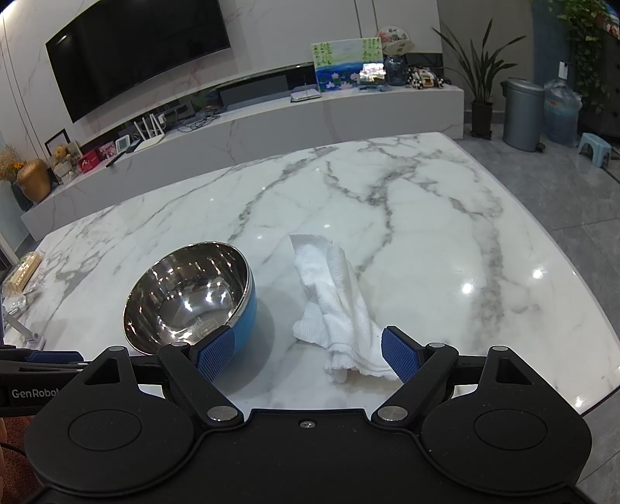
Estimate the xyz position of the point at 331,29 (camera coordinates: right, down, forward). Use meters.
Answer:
(0.124, -1.246, 1.198)

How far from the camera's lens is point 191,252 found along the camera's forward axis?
10.60 inches

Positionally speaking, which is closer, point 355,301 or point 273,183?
point 355,301

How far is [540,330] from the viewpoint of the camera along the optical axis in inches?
7.99

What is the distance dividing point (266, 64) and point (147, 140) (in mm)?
836

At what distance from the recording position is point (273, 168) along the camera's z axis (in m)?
0.532

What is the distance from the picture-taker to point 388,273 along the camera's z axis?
0.296 meters

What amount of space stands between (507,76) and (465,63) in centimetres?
42.6

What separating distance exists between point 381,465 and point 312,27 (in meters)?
1.722

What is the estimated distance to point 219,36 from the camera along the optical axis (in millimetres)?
1137

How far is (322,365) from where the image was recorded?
0.235 meters

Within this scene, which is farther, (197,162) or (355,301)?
(197,162)

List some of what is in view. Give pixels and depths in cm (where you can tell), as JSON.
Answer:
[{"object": "long counter", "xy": [271, 116], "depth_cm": 133.1}, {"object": "stool", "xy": [595, 147]}, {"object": "bin", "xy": [521, 112], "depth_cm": 110.2}]

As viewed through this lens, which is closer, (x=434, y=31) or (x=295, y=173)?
(x=295, y=173)

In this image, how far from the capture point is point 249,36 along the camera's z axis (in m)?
1.202

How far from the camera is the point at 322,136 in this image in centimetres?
140.8

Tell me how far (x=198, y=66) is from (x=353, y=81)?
2.893 feet

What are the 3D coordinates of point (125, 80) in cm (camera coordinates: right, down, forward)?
(-107.9, -106.3, 120.9)
